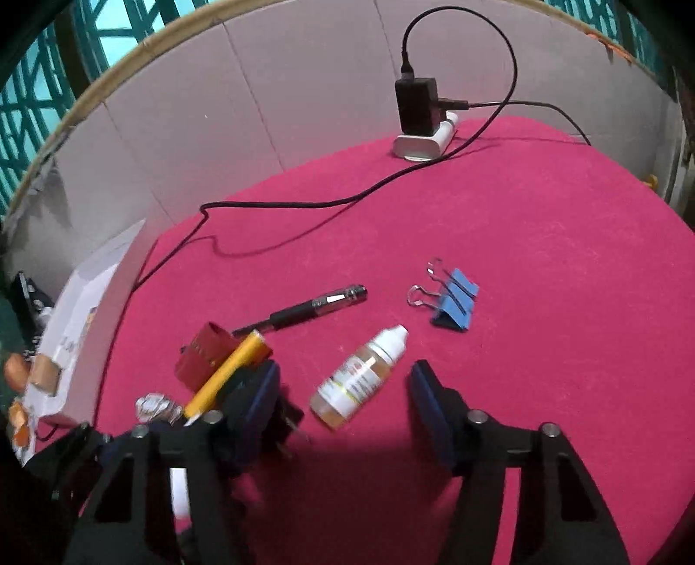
Give me the range from the camera to the blue binder clip.
A: 41.2 centimetres
B: 71.1 centimetres
C: 13.8 centimetres
D: 23.9 centimetres
C
Let me know the depth of the white power strip.
A: 12.8 centimetres
B: 25.7 centimetres
B
For my lab report, what is the width of the small dropper bottle?
A: 4.1 centimetres
B: 2.2 centimetres
B
Nearer to camera: the small dropper bottle, or the red cloth?
A: the small dropper bottle
B: the red cloth
A
please estimate depth for the black charger
A: 39.5 centimetres
B: 68.9 centimetres
C: 22.7 centimetres
D: 13.0 centimetres
C
